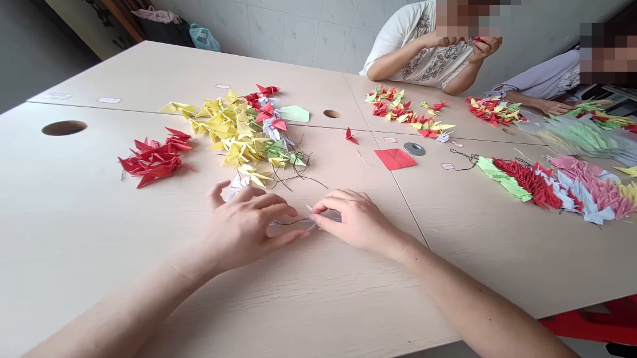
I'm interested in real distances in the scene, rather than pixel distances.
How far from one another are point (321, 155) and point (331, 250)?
9.41 inches

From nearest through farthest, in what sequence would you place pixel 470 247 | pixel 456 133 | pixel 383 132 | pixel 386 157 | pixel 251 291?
pixel 251 291 < pixel 470 247 < pixel 386 157 < pixel 383 132 < pixel 456 133

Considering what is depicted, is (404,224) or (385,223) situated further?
(404,224)

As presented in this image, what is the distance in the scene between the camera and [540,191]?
0.45 metres

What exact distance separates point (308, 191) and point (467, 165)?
1.507ft

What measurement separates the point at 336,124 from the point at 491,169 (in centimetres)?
45.3

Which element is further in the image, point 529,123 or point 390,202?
point 529,123

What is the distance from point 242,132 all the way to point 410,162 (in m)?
0.38

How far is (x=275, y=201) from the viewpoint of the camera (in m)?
0.25

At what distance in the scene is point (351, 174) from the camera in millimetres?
374

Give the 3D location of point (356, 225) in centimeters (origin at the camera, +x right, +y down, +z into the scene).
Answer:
(4.7, 7.4, 22.1)

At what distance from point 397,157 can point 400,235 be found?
28.6 centimetres

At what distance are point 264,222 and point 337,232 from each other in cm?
9.2

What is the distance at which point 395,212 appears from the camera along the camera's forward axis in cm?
33.8

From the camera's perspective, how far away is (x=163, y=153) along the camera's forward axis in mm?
314

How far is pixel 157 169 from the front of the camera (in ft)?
0.95

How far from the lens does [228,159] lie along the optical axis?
32.0 cm

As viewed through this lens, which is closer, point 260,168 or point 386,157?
point 260,168

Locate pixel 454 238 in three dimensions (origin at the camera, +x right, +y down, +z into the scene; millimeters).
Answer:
(246, 141, 327)

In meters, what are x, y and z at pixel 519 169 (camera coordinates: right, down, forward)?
(0.568, -0.036, 0.489)

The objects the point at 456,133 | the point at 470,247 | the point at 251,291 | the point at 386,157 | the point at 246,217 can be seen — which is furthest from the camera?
the point at 456,133

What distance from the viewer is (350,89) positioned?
66.7 cm

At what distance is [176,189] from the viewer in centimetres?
28.5
